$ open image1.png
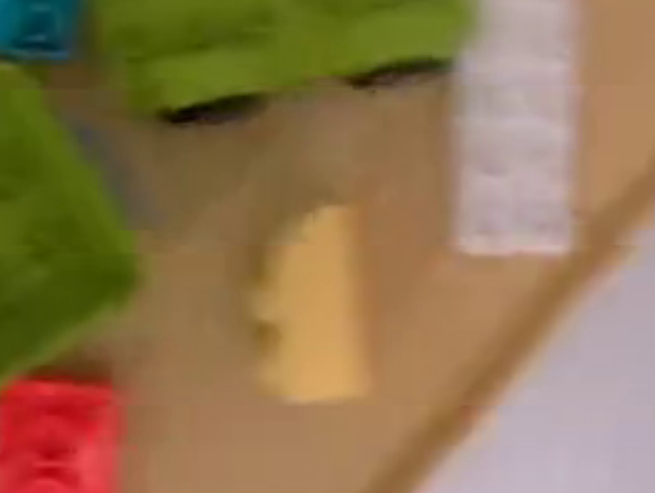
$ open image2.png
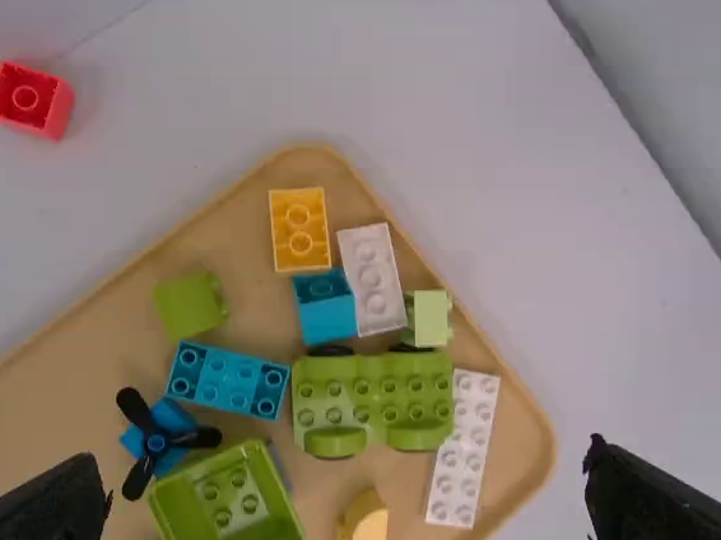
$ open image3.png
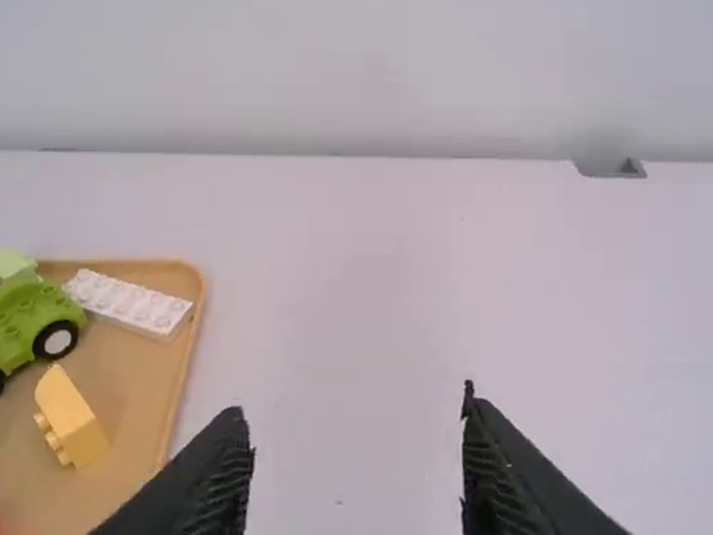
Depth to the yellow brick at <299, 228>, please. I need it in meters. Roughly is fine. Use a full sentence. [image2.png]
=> From the lens, the yellow brick at <299, 228> is about 0.29 m away.
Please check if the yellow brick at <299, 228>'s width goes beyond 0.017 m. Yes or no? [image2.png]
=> Yes.
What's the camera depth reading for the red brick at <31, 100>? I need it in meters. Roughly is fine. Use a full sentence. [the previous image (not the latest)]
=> Looking through the camera, the red brick at <31, 100> is about 0.28 m away.
